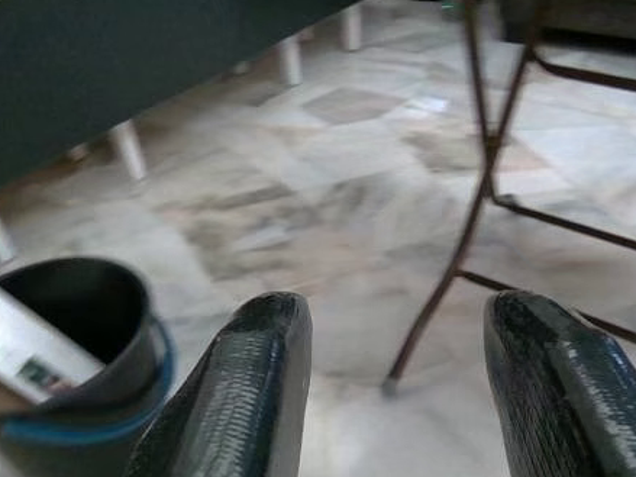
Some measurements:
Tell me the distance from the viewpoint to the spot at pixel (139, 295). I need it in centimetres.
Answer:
The depth is 86 centimetres.
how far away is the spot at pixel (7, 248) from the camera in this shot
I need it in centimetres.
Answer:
About 136 centimetres.
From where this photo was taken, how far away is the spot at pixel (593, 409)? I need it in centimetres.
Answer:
Its depth is about 6 centimetres.
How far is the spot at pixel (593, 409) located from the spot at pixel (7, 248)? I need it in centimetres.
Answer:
Close to 149 centimetres.
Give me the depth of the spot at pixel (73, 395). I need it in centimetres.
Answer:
71 centimetres.
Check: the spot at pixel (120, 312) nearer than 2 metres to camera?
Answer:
Yes
